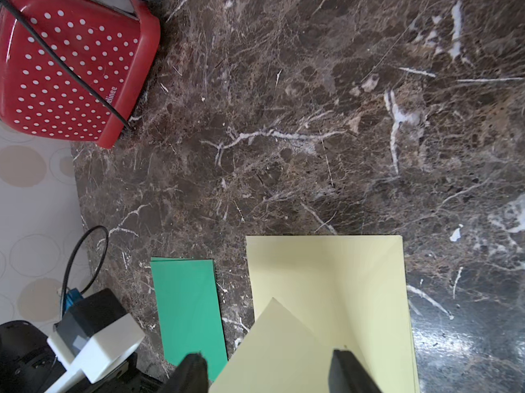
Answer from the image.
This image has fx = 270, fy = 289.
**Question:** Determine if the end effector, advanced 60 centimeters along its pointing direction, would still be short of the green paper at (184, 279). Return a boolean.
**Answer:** False

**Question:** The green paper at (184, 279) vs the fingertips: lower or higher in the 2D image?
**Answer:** Higher.

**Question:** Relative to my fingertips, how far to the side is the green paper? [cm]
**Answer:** Left 14.8 centimeters.

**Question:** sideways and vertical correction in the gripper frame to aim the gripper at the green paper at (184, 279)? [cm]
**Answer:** Left 14.8 centimeters; down 22.2 centimeters.

